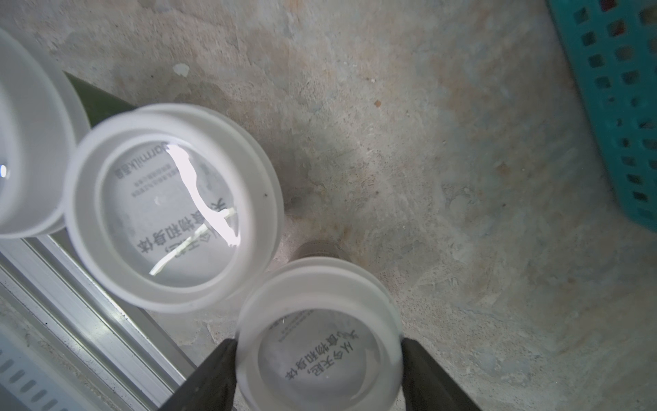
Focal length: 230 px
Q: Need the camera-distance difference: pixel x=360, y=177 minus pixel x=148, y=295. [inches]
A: about 3 inches
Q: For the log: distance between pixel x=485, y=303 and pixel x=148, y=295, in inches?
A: about 8 inches
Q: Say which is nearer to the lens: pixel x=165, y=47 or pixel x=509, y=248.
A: pixel x=165, y=47
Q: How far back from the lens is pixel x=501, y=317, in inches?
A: about 7 inches
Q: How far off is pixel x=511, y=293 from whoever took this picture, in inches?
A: about 6 inches
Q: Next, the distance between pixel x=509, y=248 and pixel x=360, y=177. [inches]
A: about 4 inches
